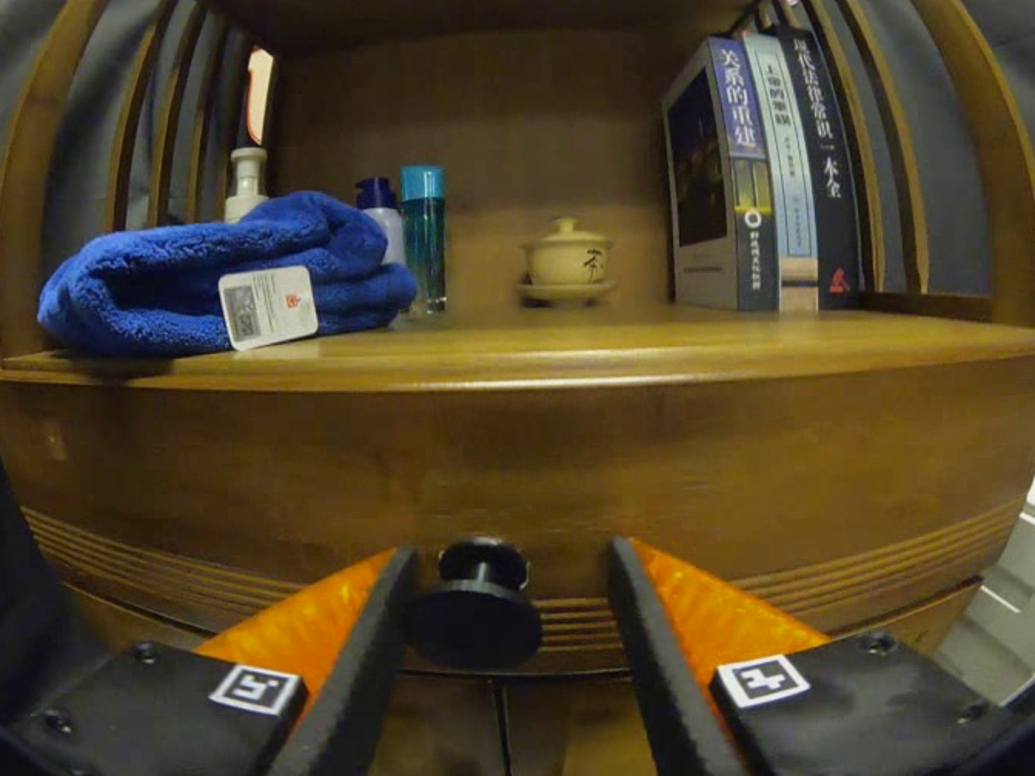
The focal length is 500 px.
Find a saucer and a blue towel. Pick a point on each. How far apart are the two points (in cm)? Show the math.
Saucer: pixel (556, 293), depth: about 42.8 cm
Blue towel: pixel (133, 293), depth: about 14.9 cm
Difference in the image plane: about 18.4 cm
Depth difference = 42.8 - 14.9 = 27.9 cm
Straight-line distance = sqrt(difference in the image plane^2 + depth difference^2) = sqrt(18.4^2 + 27.9^2) = 33.4 cm
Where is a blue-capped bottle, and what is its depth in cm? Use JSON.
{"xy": [419, 174], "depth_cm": 40.3}
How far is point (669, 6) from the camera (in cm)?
40.6
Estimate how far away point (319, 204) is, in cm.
23.9
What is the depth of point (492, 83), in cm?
48.7
